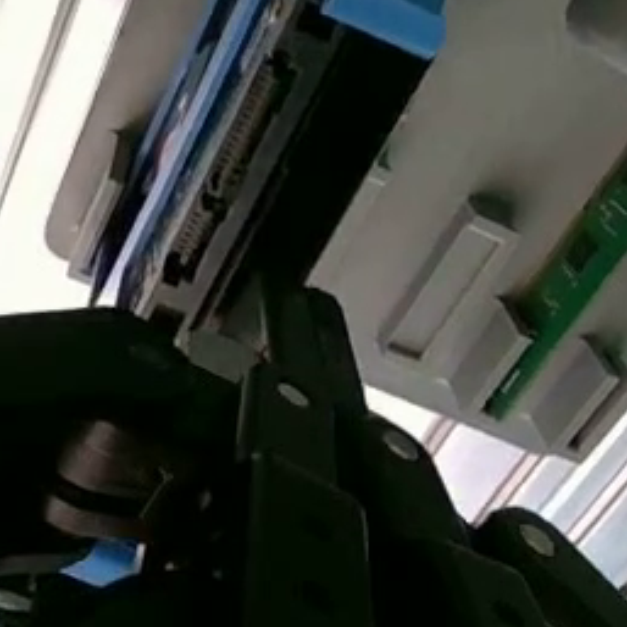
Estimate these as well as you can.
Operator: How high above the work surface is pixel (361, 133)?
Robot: 15.4 centimeters
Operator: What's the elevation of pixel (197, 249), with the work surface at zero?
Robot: 15.4 centimeters
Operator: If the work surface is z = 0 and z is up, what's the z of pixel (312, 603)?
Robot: 23.8 centimeters
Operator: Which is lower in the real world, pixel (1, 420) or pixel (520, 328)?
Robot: pixel (520, 328)
